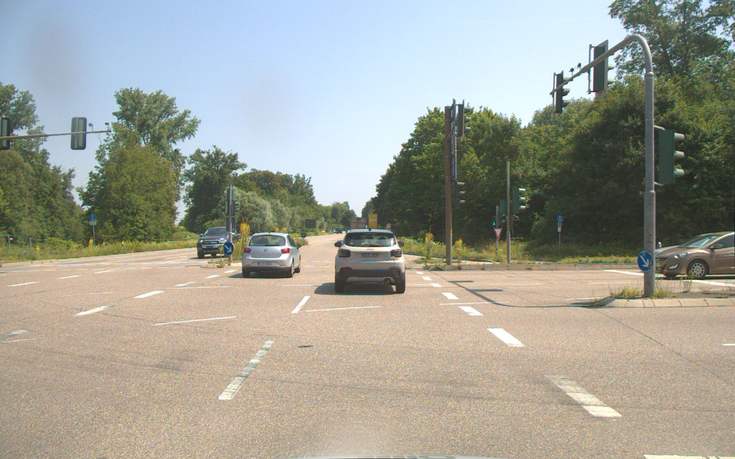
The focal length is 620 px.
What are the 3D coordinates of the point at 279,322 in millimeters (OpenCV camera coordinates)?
(-1551, 1526, 10215)

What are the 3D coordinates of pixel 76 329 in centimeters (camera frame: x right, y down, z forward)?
(-452, 151, 941)

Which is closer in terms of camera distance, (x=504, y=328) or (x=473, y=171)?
(x=504, y=328)

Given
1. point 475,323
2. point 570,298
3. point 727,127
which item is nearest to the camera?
point 475,323

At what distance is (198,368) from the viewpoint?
6.83m

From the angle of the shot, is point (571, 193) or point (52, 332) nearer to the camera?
point (52, 332)

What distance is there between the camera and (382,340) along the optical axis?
28.2 feet

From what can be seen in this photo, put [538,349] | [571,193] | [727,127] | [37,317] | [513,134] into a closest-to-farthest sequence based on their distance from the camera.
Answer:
1. [538,349]
2. [37,317]
3. [727,127]
4. [513,134]
5. [571,193]

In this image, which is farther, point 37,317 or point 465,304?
point 465,304

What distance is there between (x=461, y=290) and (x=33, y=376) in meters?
11.6

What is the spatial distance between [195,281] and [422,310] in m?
9.27

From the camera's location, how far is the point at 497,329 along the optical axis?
31.2ft

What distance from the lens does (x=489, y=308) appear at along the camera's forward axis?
40.1 ft

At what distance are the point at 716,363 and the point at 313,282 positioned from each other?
42.8 ft

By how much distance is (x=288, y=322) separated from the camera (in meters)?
10.3

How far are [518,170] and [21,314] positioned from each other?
41561 mm

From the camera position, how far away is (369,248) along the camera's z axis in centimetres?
1456

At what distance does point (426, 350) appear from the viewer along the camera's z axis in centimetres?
787

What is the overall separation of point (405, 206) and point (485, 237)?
45.5ft

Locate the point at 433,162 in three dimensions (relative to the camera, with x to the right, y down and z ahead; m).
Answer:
(5.71, -5.78, 59.25)

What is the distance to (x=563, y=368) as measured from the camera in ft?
22.4

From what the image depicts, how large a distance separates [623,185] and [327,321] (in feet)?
115

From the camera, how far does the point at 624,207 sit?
39751mm
